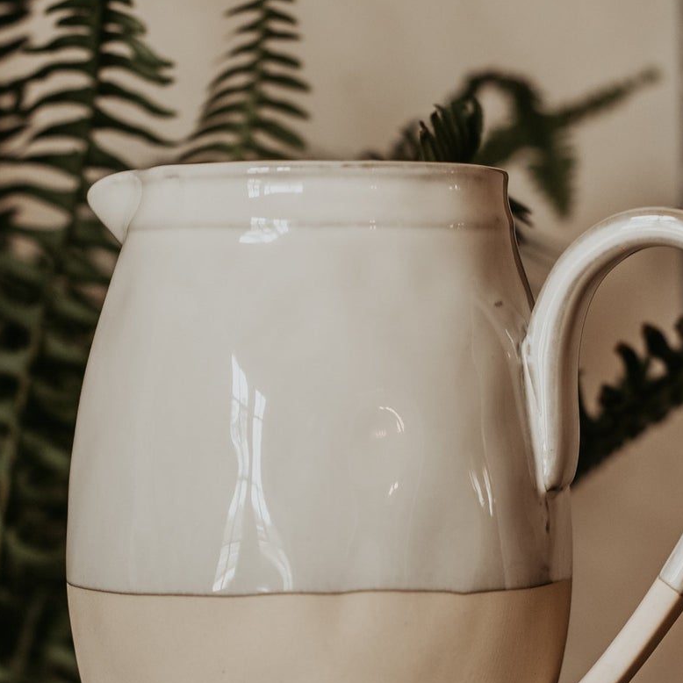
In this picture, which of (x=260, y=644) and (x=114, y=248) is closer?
(x=260, y=644)

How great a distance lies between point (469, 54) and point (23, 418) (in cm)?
43

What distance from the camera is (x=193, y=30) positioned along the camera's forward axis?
2.88ft

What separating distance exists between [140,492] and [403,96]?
0.52 metres

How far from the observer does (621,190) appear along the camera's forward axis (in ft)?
3.19

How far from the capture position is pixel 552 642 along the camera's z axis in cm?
49

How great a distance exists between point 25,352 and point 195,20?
29 cm

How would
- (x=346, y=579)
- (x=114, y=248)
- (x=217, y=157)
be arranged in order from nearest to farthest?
1. (x=346, y=579)
2. (x=114, y=248)
3. (x=217, y=157)

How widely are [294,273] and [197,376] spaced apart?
0.16ft

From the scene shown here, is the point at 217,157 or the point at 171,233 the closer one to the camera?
the point at 171,233

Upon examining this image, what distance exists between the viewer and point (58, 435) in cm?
71

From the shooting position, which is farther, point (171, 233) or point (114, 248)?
point (114, 248)

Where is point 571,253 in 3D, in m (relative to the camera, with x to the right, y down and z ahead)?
(0.08, -0.03, 0.48)

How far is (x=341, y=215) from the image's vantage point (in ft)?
1.55

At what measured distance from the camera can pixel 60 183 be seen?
0.86 meters

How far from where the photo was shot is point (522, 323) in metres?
0.49

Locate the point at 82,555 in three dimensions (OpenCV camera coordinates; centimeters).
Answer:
(-9, 8, 49)

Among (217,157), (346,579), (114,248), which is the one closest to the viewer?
(346,579)

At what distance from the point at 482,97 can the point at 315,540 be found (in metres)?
0.61

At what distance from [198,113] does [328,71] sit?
0.10 m

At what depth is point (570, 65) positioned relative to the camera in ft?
3.16

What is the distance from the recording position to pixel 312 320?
46 cm

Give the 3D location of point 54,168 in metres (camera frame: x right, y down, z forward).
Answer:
(-0.14, -0.08, 0.67)
